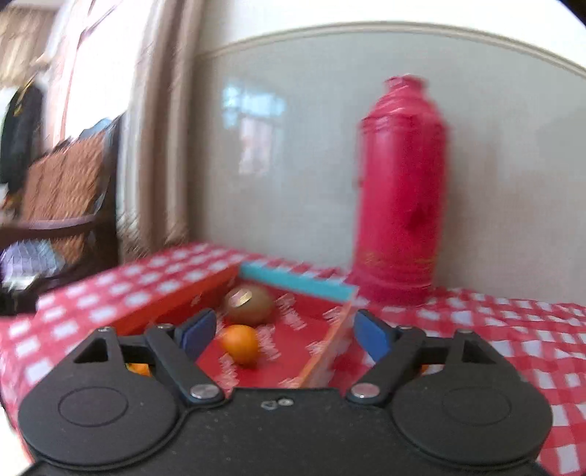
Prompt: Camera-to-spot at [256, 347] range?
Response: 25.2 centimetres

Prompt: What's the length of the vector from the spot at [153, 147] to the spot at [194, 225]?
Response: 25.6 centimetres

Prompt: What's the distance from my viewpoint to the spot at [455, 319]?
Response: 34.5 centimetres

Prompt: The spot at [256, 347] and the spot at [94, 78]: distance?
Response: 179.6 centimetres

Prompt: From where this photo was taken, how far away is the spot at [146, 165]?
Response: 61.8 centimetres

Prompt: Okay, the spot at [194, 225] versus the spot at [94, 78]: which one's closer to the camera?
Response: the spot at [194, 225]

Prompt: What's the range from the camera to the spot at [153, 147]?
Response: 62.3 centimetres

Prompt: If you stretched a string from the spot at [455, 319] straight to the spot at [493, 199], how long would it be?
Response: 26.4 centimetres

